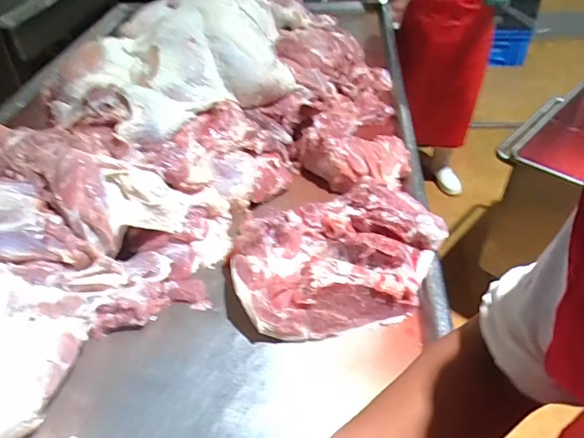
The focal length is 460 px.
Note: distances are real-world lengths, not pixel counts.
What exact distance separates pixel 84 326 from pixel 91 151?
0.312 meters

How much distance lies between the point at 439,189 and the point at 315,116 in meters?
1.364

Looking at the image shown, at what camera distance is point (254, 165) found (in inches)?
38.11

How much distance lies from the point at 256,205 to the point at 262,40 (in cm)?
41.2

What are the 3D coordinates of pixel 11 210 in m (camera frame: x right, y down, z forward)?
(-0.441, -0.013, 0.720)

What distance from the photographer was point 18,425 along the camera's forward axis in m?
0.577

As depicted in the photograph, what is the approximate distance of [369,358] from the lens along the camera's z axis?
0.688m

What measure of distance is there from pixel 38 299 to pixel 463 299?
1.419 metres

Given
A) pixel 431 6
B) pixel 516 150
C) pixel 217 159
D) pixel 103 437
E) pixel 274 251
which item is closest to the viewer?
pixel 103 437

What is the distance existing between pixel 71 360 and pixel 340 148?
639 millimetres

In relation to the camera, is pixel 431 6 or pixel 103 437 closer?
pixel 103 437

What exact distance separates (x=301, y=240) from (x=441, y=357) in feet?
1.294

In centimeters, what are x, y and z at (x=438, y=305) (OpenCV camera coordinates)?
(23.5, 13.9, 73.8)

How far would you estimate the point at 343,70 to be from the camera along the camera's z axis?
48.62 inches

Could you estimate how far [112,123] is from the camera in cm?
94.0

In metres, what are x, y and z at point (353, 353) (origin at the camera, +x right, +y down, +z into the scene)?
(0.093, 0.204, 0.695)

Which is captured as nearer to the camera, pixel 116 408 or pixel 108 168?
pixel 116 408

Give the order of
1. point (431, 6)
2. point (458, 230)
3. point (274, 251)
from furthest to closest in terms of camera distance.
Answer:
point (458, 230) > point (431, 6) > point (274, 251)

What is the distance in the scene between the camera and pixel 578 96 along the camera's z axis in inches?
66.02

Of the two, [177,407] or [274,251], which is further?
[274,251]

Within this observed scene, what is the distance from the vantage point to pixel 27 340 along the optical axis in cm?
61.1

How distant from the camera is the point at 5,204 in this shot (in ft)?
2.384

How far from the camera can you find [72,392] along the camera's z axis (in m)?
0.667
